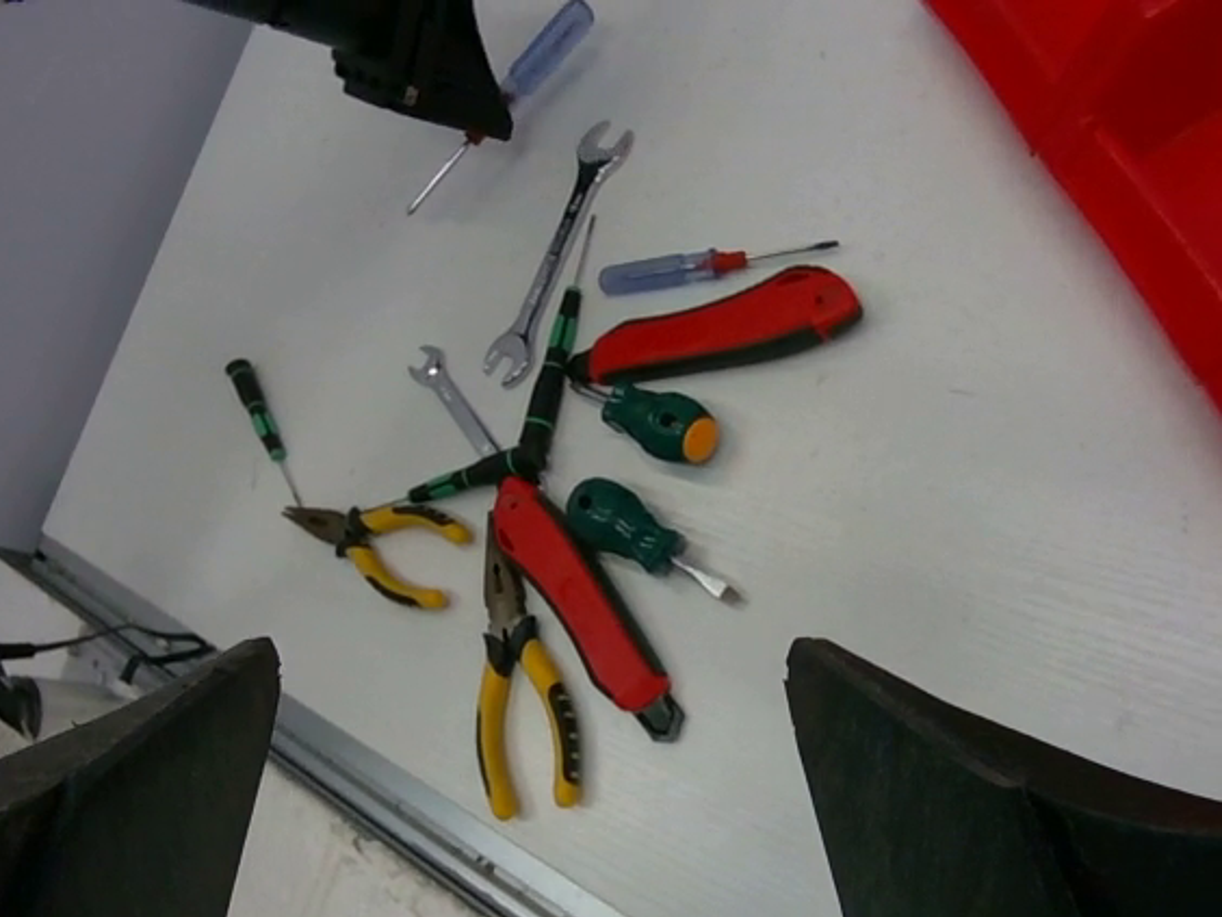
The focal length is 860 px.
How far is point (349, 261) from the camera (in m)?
0.610
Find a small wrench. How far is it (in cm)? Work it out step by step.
Location: (599, 161)
Endpoints: (507, 358), (604, 148)
Size in pixels = sqrt((604 - 507)^2 + (358 - 148)^2) = 231 px
True size: about 13.8 cm
Depth = focal length * true size / size in pixels = 860 * 13.8 / 231 = 51.4 cm
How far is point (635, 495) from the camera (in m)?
0.416
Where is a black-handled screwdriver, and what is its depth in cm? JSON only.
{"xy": [241, 373], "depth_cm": 62.5}
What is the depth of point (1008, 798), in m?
0.079
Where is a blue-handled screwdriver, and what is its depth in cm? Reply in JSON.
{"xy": [661, 272], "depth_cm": 45.2}
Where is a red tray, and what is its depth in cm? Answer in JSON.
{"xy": [1108, 85], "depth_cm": 30.8}
